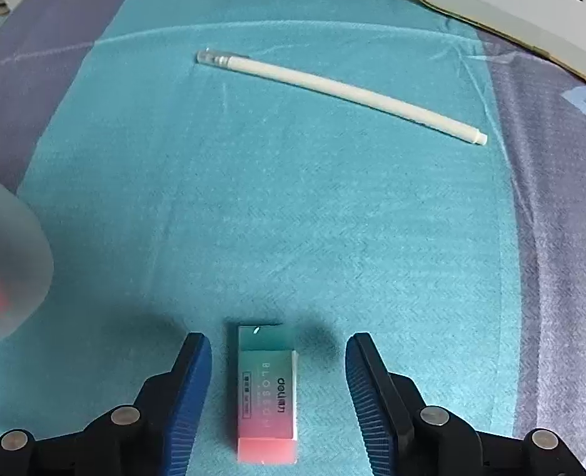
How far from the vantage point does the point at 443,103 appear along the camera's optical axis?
17.5 cm

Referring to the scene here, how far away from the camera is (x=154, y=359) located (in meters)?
0.137

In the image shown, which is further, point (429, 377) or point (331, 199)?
point (331, 199)

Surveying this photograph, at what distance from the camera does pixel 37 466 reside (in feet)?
0.191

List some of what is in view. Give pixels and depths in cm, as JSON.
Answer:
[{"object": "desk", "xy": [281, 204], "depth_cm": 16.0}, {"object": "eraser", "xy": [266, 391], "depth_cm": 12.1}]

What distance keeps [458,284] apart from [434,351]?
2.8 cm

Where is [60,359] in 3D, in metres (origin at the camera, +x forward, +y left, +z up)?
(0.138, 0.099, -0.052)

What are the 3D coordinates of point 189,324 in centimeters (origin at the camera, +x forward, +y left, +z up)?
(14.2, 4.0, -3.3)

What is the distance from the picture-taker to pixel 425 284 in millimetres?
142

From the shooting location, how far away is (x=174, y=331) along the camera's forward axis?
141 mm

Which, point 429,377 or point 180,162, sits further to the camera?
point 180,162

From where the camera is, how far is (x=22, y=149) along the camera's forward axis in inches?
7.35

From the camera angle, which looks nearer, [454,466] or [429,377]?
[454,466]

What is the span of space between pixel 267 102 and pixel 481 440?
16.7 centimetres

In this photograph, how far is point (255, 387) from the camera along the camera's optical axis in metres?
0.122

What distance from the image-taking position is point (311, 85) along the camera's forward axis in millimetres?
181

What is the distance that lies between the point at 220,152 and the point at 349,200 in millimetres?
63

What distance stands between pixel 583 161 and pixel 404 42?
0.390 ft
